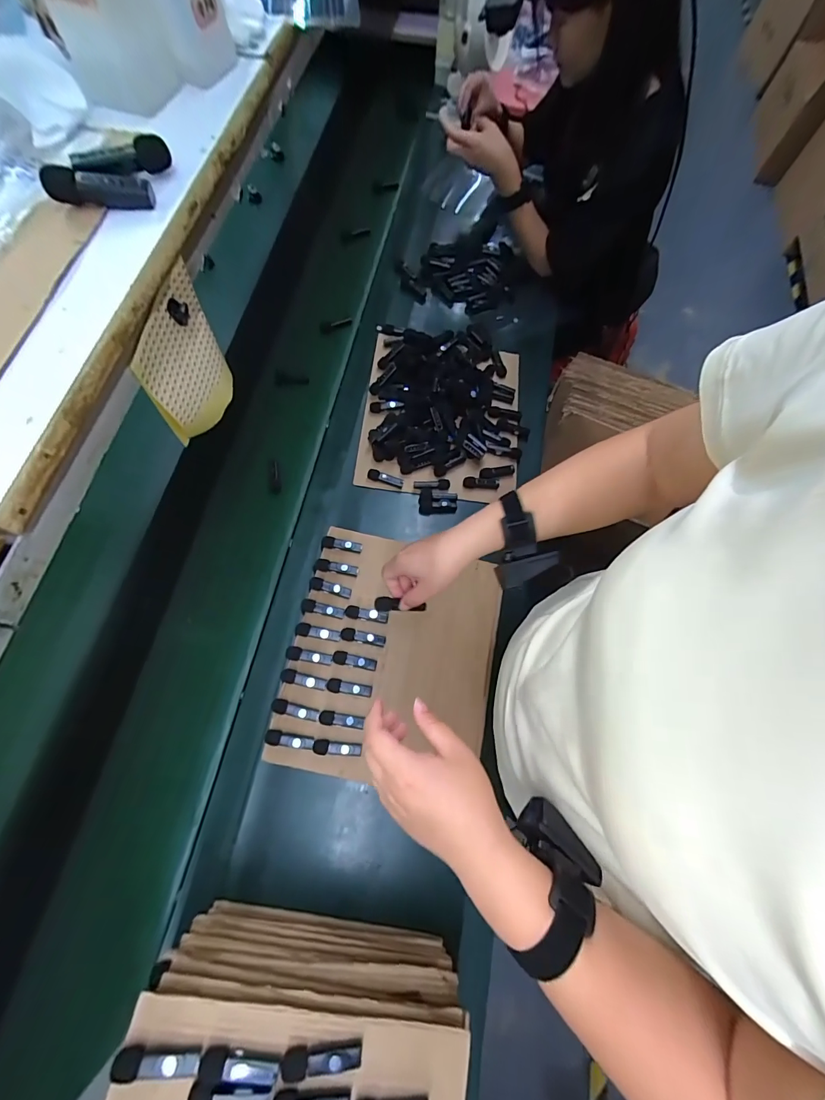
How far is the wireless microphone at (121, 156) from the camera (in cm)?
28.6
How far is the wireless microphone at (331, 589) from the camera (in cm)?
62.5
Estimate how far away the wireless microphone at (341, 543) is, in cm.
65.5
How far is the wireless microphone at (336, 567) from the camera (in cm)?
64.1
